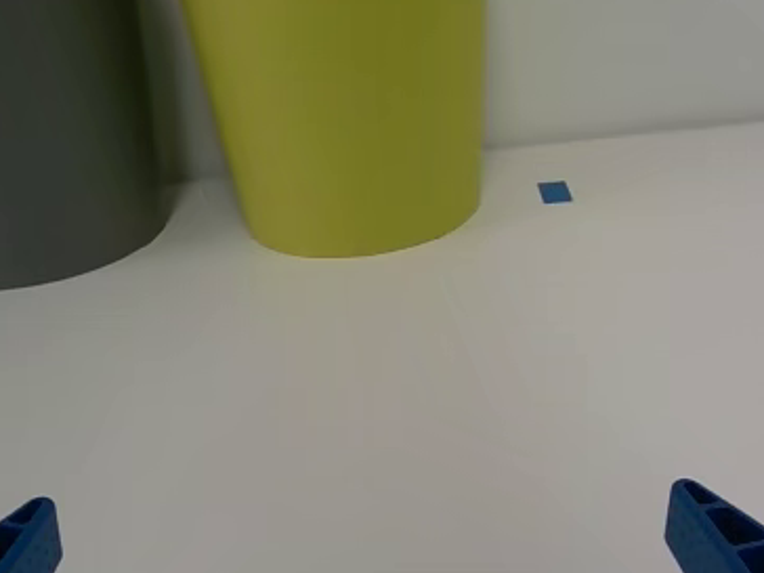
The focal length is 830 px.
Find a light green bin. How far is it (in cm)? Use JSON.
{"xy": [334, 34], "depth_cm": 42.5}
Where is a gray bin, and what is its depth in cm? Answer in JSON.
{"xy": [11, 85], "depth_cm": 45.0}
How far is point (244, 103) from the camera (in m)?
0.464
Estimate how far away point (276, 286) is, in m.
0.470
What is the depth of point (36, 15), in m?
0.443
